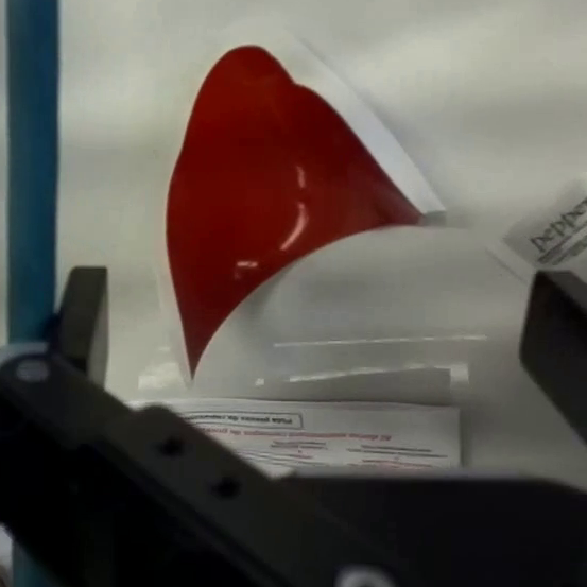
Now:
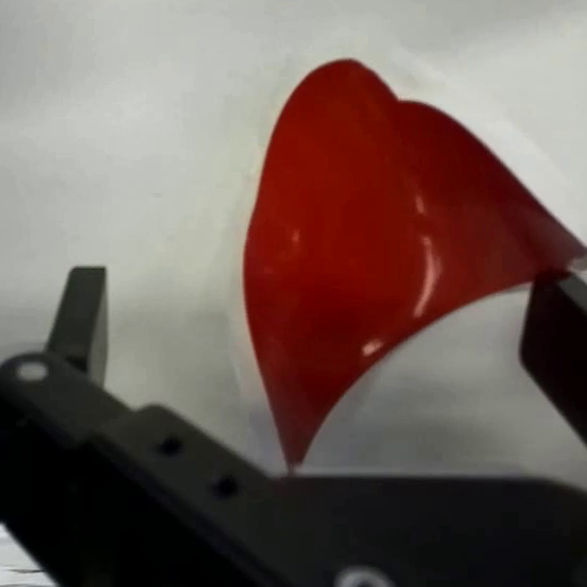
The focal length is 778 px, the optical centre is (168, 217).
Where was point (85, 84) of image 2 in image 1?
[91, 68]
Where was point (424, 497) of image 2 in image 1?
on the gripper
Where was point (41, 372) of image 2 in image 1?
on the gripper
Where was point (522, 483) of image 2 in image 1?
on the gripper
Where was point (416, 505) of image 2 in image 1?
on the gripper
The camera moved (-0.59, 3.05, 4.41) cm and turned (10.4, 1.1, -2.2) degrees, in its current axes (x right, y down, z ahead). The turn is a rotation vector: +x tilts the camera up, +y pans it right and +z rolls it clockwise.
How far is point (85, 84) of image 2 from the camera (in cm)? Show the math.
In image 1: (91, 68)
Lens distortion: small
Without the rotation = (91, 68) rotated by (-10.4, -1.1, 2.2) degrees = (80, 208)
Parallax in y = 208 - 84 = 124 px
Pixels from centre = 208 - 217 = -9 px
Depth = (focal length * move down - pixels from centre * move ahead) / parallax = (778 * 3.05 - (-9) * 4.41) / 124 = (2372.9 - (-39.69)) / 124 = 2412.59 / 124 = 19.5 cm
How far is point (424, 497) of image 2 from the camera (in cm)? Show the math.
In image 1: it moves with the camera, so can't triangulate
Depth by eye: about 9.2 cm
